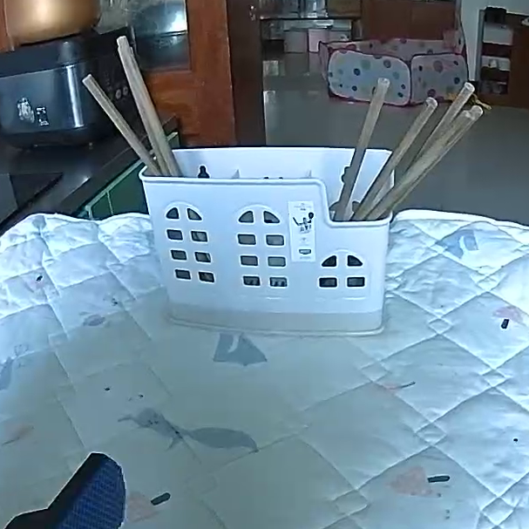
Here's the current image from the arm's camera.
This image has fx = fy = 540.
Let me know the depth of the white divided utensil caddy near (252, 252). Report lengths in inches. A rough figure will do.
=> 16in.
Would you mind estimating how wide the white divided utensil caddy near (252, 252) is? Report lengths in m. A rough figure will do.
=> 0.19m.
